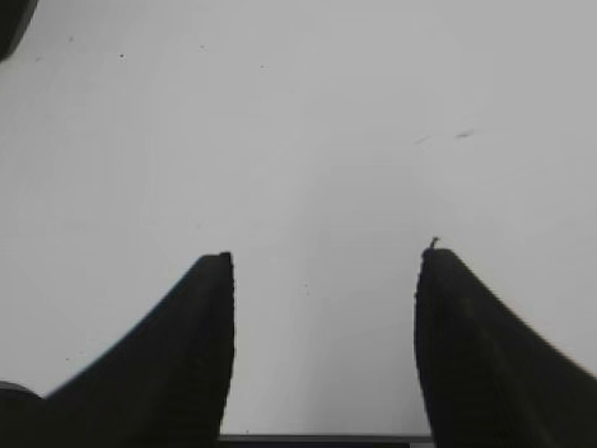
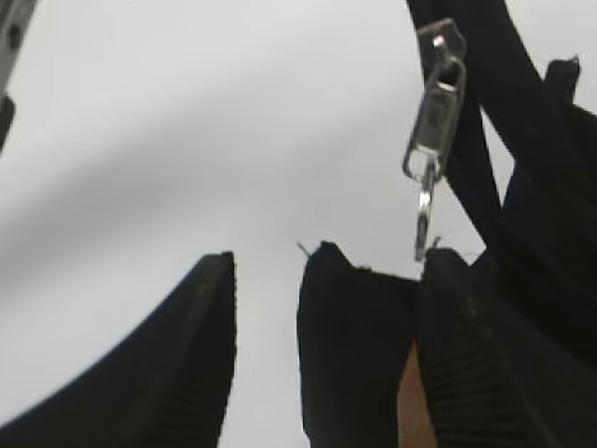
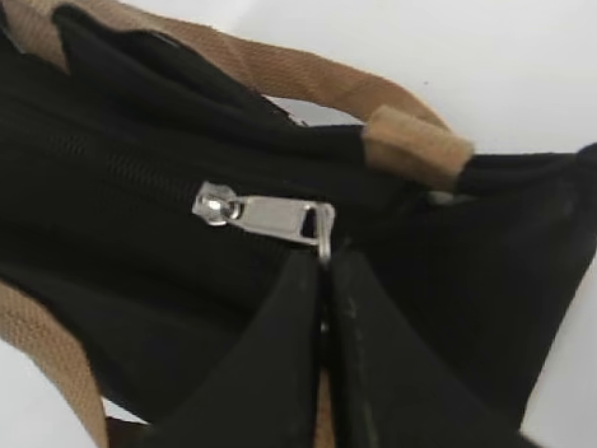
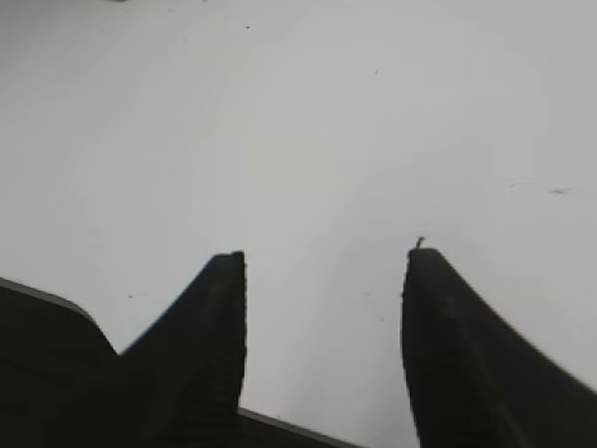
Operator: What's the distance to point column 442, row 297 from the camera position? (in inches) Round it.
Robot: Point column 442, row 297 sits about 4 inches away.
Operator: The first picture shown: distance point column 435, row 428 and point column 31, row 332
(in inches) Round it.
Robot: My estimate is 11 inches.
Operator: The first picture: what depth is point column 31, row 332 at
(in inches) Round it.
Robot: About 13 inches from the camera.
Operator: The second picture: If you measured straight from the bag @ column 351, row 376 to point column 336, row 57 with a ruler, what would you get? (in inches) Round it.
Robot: 12 inches
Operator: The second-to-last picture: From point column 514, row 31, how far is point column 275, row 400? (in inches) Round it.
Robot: Straight line: 12 inches.
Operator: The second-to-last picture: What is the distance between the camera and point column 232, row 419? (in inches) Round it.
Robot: About 3 inches from the camera.
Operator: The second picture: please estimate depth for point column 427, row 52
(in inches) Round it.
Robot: 5 inches.
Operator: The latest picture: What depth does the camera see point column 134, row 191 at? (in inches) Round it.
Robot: 14 inches from the camera.
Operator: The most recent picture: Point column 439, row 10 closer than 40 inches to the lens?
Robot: Yes.
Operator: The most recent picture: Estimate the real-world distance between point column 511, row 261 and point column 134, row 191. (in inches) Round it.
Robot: It's about 8 inches.
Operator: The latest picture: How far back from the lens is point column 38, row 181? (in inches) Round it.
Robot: Close to 14 inches.
